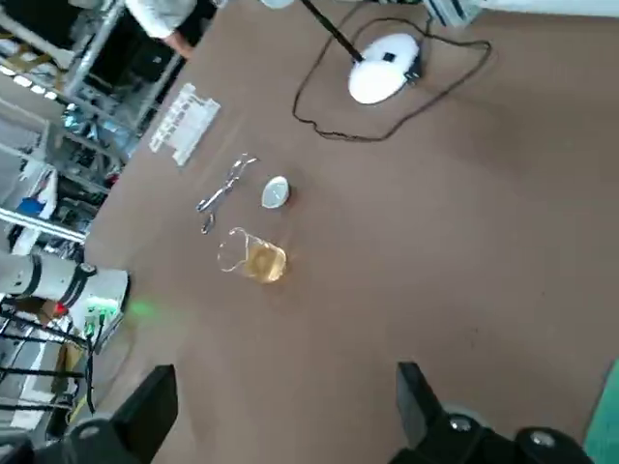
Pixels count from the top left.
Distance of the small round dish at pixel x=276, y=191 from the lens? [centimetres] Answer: 73.5 cm
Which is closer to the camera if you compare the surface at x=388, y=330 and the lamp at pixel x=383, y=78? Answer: The surface at x=388, y=330
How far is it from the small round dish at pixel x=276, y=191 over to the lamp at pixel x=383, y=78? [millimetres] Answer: 283 mm
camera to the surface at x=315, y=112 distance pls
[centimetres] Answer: 77.6 cm
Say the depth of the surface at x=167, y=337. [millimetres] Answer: 858 mm
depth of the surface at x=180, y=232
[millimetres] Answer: 1004 mm
